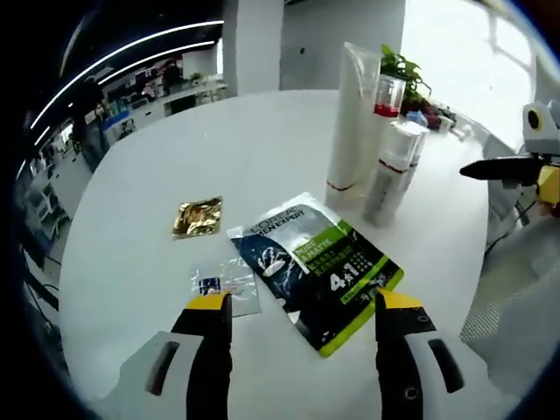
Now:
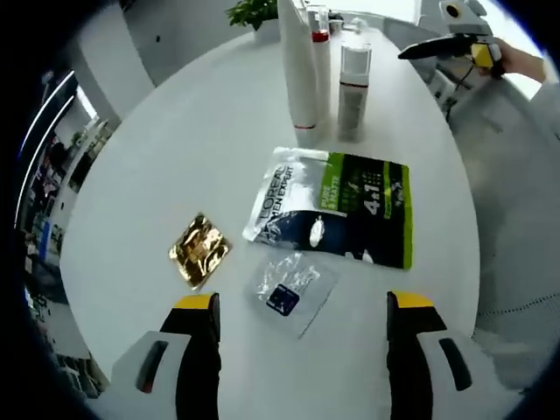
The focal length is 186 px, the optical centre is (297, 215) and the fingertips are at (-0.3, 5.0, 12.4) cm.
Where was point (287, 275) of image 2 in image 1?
[229, 277]
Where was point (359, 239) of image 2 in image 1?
[301, 298]
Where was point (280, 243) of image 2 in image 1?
[244, 254]
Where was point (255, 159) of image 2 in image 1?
[285, 190]
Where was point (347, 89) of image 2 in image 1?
[381, 168]
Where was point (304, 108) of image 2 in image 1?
[338, 168]
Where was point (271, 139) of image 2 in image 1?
[309, 184]
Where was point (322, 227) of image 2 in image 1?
[281, 267]
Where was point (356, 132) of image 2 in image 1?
[377, 216]
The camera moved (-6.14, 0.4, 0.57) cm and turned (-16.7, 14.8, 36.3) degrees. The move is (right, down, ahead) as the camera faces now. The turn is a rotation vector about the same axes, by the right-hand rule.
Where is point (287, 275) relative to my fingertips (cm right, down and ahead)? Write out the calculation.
In image 1: (229, 277)
Lens distortion: small
With the camera's turn undone = (229, 277) rotated by (16.7, -14.8, -36.3) degrees = (217, 270)
Shift in x = 217 - 287 = -70 px
Pixels from centre = 217 - 297 = -80 px
Depth = (focal length * move right - pixels from centre * move ahead) / shift = (186 * (-6.14) - (-80) * 0.57) / (-70) = (-1142.04 - (-45.6)) / (-70) = -1096.44 / (-70) = 15.7 cm
Right of the camera: about -0.9 cm
Down from the camera: about 5.2 cm
From the fingertips = (right, down, depth) - fingertips = (-0.9, 5.2, 15.7) - (-0.3, 5.0, 12.4) = (-0.6, 0.2, 3.3) cm
If I closed now, would that point be between the fingertips? no
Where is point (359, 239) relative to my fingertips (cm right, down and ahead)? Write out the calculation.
In image 1: (301, 298)
Lens distortion: small
With the camera's turn undone = (301, 298) rotated by (16.7, -14.8, -36.3) degrees = (286, 239)
Shift in x = 286 - 359 = -73 px
Pixels from centre = 286 - 297 = -11 px
Depth = (focal length * move right - pixels from centre * move ahead) / shift = (186 * (-6.14) - (-11) * 0.57) / (-73) = (-1142.04 - (-6.27)) / (-73) = -1135.77 / (-73) = 15.6 cm
Right of the camera = (x - centre x) * depth / focal length = (359 - 297) * 15.6 / 186 = 5.2 cm
Down from the camera = (y - centre y) * depth / focal length = (239 - 215) * 15.6 / 186 = 2.0 cm
From the fingertips = (right, down, depth) - fingertips = (5.2, 2.0, 15.6) - (-0.3, 5.0, 12.4) = (5.5, -3.0, 3.2) cm
If I closed now, would that point be between the fingertips? no
